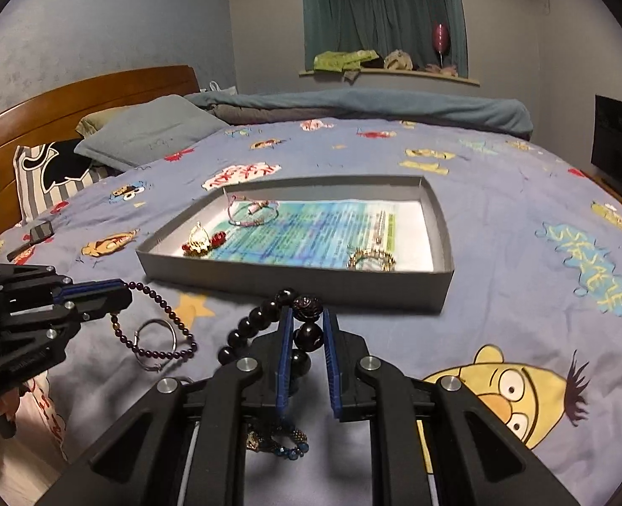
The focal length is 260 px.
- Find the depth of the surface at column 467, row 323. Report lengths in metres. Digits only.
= 0.147
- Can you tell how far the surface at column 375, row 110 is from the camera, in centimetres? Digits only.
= 103.4
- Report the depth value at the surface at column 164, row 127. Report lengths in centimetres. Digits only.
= 88.0
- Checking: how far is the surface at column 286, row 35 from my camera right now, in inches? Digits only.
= 68.1
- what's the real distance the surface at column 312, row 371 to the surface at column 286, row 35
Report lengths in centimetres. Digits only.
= 258.9
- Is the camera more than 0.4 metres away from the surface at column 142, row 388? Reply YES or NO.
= NO
